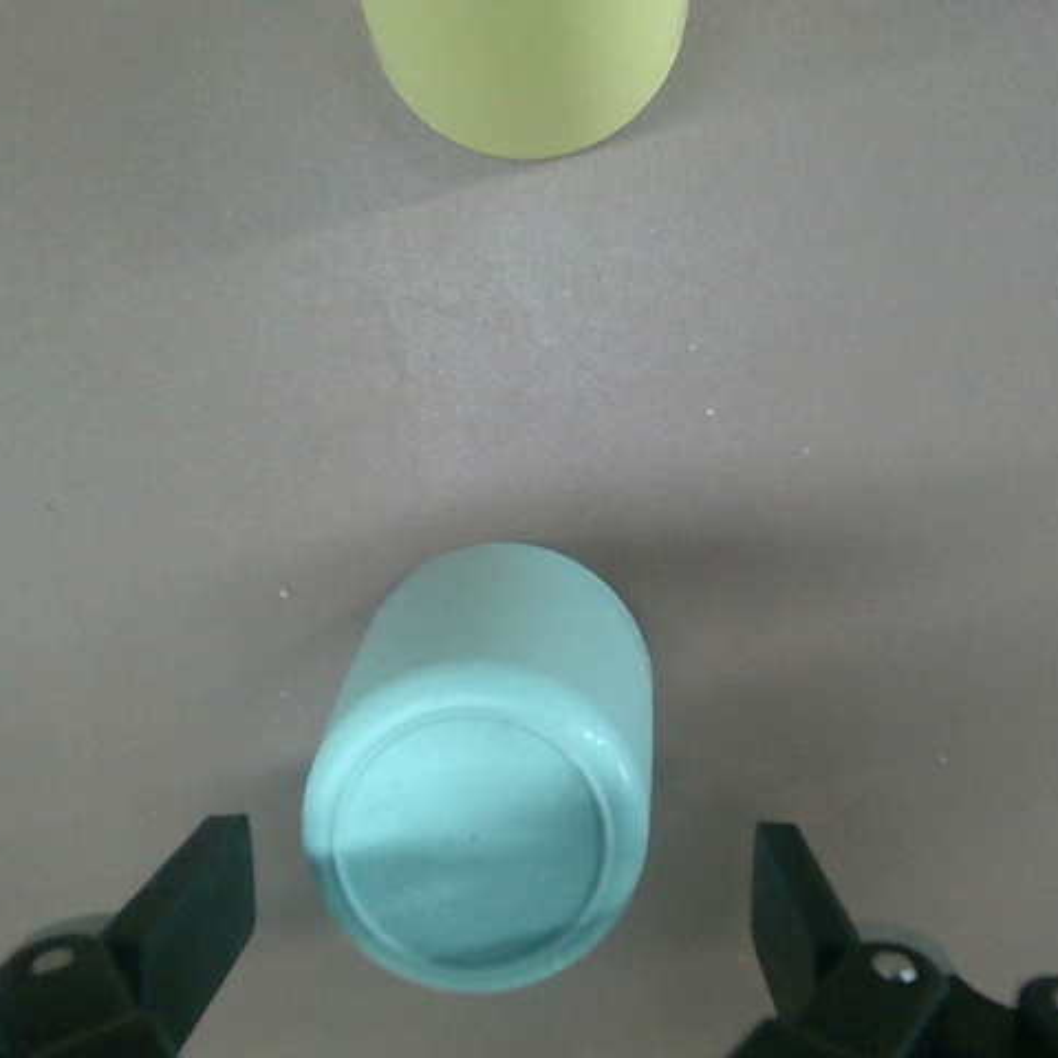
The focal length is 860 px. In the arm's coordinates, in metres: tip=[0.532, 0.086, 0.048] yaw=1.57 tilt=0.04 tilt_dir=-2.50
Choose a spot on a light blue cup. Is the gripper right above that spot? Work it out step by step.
Light blue cup: pixel (477, 805)
Spot straight below the gripper: (511, 842)
Error right in the picture: about -0.003 m
Error up in the picture: about 0.020 m
Picture right, in the arm's axes = (cos(yaw), sin(yaw)) = (cos(1.57), sin(1.57)) = (0.001, 1.000)
Picture up, in the arm's axes = (-sin(yaw), cos(yaw)) = (-1.000, 0.001)
Move = error right * picture right + error up * picture up = -0.003 * (0.001, 1.000) + 0.020 * (-1.000, 0.001) = (-0.020, -0.003) m
Target = tip + move = (0.532, 0.086) + (-0.020, -0.003) = (0.512, 0.083) m
Distance to move = sqrt((-0.020)^2 + (-0.003)^2) = 0.02022 m
Lined up (within 0.02 m)? 0.02022 >= 0.02, so no
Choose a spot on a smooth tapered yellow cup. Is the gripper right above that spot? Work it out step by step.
Smooth tapered yellow cup: pixel (514, 78)
Spot straight below the gripper: (511, 842)
Error right in the picture: about 0.002 m
Error up in the picture: about 0.148 m
Picture right, in the arm's axes = (cos(yaw), sin(yaw)) = (cos(1.57), sin(1.57)) = (0.001, 1.000)
Picture up, in the arm's axes = (-sin(yaw), cos(yaw)) = (-1.000, 0.001)
Move = error right * picture right + error up * picture up = 0.002 * (0.001, 1.000) + 0.148 * (-1.000, 0.001) = (-0.148, 0.002) m
Target = tip + move = (0.532, 0.086) + (-0.148, 0.002) = (0.384, 0.088) m
Distance to move = sqrt((-0.148)^2 + 0.002^2) = 0.148 m
Lined up (within 0.02 m)? 0.148 >= 0.02, so no
